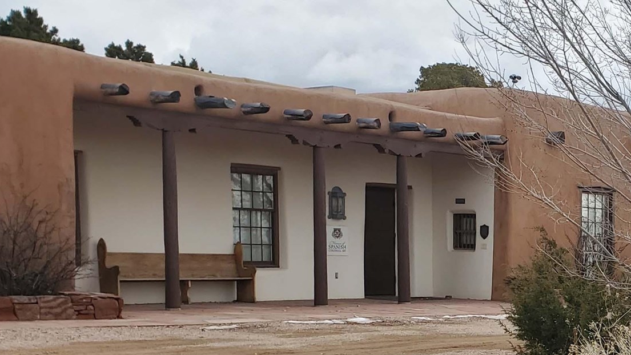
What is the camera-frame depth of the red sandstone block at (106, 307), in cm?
1242.2
